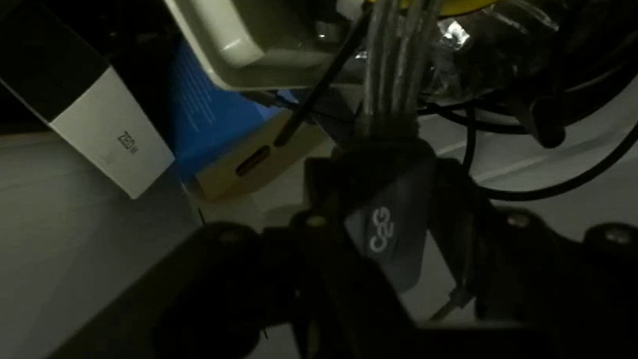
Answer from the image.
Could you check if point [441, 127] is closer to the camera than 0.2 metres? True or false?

False

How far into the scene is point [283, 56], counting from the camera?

About 0.224 metres.

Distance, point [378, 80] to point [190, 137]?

My estimate is 0.273 metres.

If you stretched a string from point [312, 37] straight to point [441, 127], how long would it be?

About 0.181 metres, straight-line.

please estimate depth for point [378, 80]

0.162 metres from the camera.

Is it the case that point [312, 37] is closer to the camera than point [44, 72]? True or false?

True

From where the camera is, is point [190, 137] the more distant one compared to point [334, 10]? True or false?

True

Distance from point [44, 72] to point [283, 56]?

Just about 0.146 metres.

